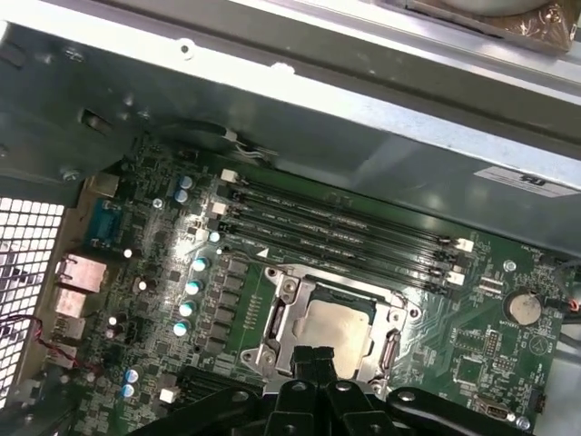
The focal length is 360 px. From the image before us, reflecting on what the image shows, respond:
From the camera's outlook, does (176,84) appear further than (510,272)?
No

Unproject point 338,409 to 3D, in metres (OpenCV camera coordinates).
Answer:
(0.014, 0.053, 0.101)

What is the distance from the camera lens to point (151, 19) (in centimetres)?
8.2

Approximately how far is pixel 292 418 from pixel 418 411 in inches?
1.45

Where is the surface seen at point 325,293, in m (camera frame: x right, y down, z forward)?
(0.023, 0.045, 0.226)

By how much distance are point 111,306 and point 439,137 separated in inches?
8.59

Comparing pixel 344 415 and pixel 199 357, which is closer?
pixel 344 415

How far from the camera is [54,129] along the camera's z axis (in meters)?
0.132

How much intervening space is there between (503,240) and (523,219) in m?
0.062

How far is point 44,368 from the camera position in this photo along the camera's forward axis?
210mm

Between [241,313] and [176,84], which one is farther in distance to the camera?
[241,313]

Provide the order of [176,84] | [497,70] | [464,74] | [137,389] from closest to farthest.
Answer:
[464,74], [176,84], [137,389], [497,70]

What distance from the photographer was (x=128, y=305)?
0.227m

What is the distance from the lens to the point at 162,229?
0.229m

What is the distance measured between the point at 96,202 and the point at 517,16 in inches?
12.09

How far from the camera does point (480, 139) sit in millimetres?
82

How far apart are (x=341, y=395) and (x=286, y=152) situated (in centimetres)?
12.1

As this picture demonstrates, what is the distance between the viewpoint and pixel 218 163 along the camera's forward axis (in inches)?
9.08

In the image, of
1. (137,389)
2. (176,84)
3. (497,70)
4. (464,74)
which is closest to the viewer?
(464,74)

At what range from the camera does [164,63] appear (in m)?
0.082

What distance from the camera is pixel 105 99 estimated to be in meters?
0.149

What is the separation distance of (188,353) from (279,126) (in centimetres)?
15.7

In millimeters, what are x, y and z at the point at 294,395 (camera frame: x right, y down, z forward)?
(2, 52, 108)
